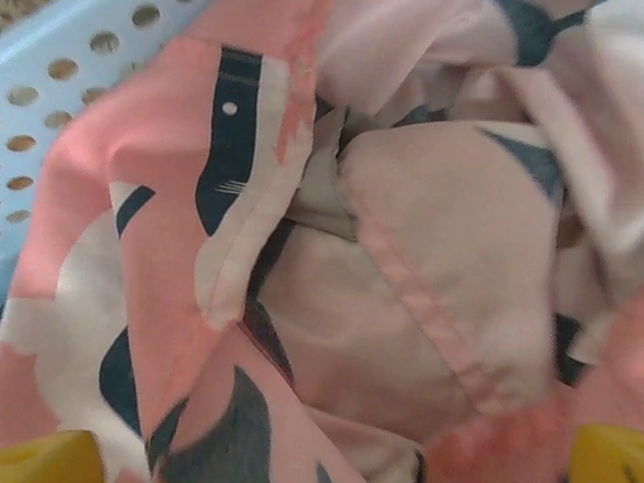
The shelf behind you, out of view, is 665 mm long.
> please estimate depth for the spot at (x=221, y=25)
Around 147 mm
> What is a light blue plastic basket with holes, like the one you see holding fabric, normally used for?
It is normally used for holding or carrying things such as laundry.
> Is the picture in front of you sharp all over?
No, it is soft and grainy, with noticeable blur toward the right and bottom edges.
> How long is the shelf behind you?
The shelf behind you is 665 mm long.
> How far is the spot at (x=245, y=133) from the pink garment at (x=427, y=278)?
Around 70 mm
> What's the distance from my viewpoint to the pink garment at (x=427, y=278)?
Around 130 mm
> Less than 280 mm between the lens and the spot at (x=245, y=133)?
Yes
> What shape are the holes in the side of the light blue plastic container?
Round or oval
